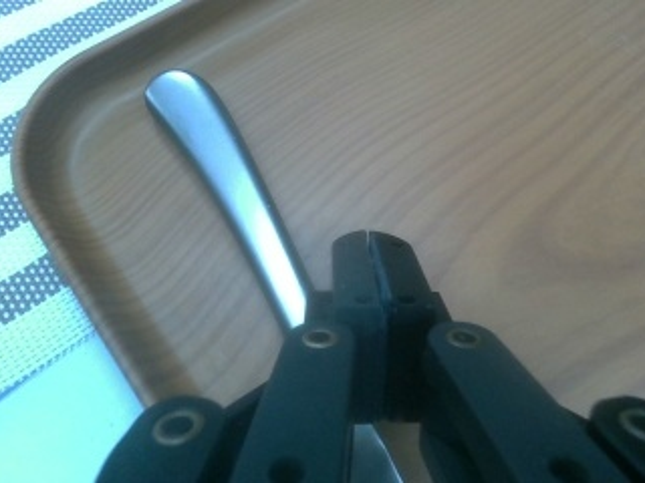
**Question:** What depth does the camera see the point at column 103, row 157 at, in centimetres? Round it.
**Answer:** 12 centimetres

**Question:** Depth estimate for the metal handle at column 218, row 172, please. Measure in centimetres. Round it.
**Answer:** 12 centimetres

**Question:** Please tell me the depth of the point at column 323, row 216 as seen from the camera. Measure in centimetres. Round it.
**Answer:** 12 centimetres

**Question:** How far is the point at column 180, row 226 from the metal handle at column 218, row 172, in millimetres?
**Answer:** 18 millimetres

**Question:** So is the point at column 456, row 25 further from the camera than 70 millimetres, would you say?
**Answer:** yes

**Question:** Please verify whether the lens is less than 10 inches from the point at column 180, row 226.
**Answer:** yes

